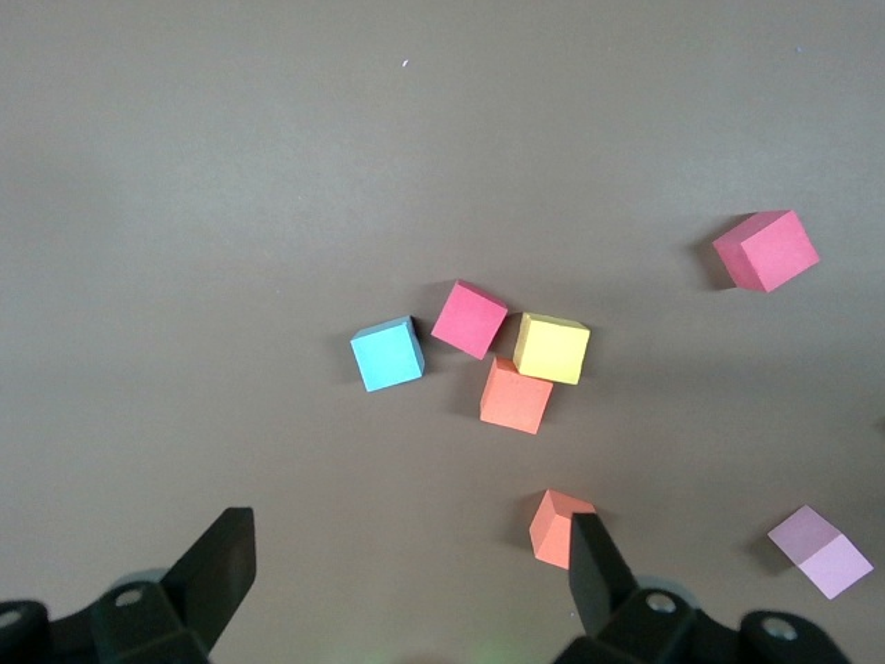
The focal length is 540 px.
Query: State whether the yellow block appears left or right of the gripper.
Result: right
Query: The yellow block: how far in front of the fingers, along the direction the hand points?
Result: about 39.5 cm
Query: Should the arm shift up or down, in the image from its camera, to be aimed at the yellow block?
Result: up
